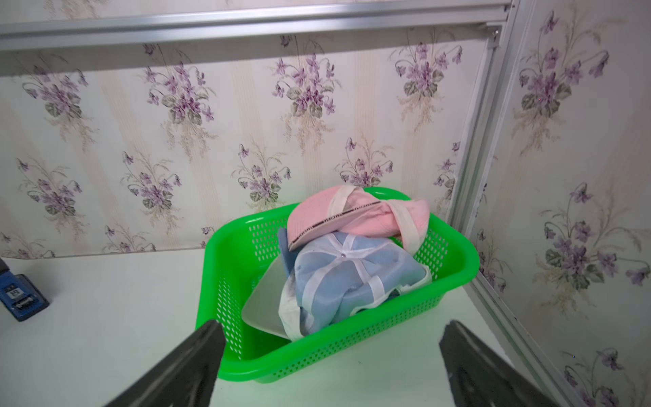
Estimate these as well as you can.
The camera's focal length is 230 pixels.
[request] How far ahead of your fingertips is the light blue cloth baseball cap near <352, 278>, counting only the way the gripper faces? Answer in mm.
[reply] Roughly 142 mm.
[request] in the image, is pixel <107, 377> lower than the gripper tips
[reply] Yes.
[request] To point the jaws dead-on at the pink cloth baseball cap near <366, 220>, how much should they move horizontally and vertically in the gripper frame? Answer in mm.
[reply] Right 54 mm, then down 82 mm.
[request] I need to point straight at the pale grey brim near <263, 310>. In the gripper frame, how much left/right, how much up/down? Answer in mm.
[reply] Left 101 mm, then down 209 mm.
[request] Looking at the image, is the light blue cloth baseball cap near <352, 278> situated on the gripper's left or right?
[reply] Right.
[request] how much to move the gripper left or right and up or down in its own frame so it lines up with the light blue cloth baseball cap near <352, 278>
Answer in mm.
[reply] Right 28 mm, then down 109 mm.
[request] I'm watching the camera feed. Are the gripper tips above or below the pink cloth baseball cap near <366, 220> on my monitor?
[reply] Below.
